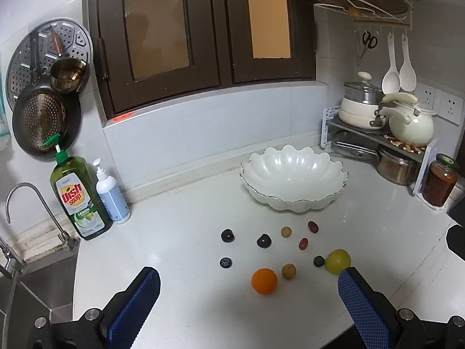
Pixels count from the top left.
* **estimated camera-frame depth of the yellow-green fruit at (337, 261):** 35.0 centimetres
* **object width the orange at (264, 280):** 4.5 centimetres
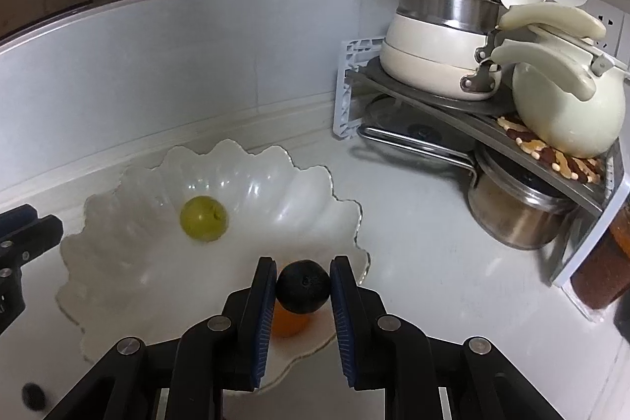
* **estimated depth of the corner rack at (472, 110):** 30.6 centimetres
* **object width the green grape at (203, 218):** 5.1 centimetres
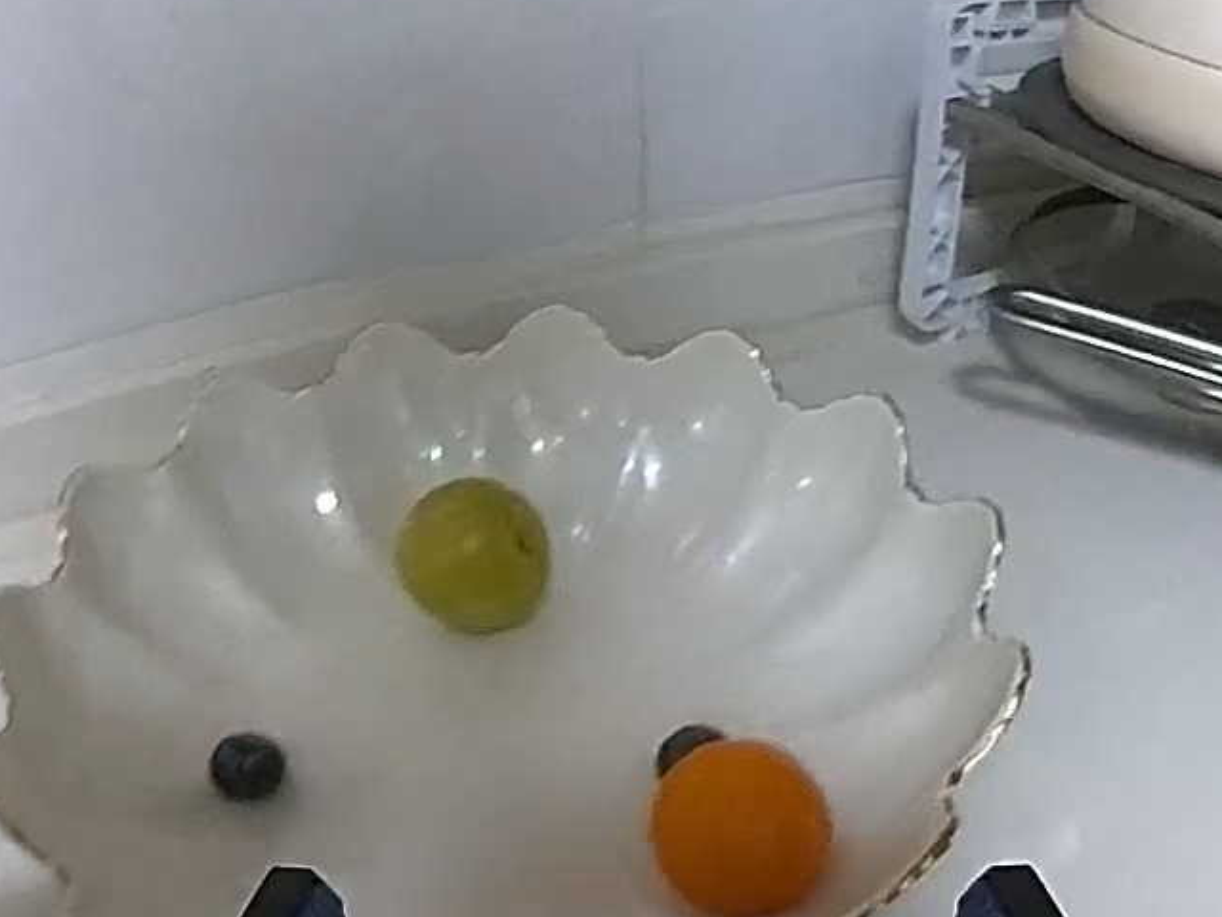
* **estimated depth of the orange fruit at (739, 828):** 27.3 centimetres
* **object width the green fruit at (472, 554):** 5.0 centimetres
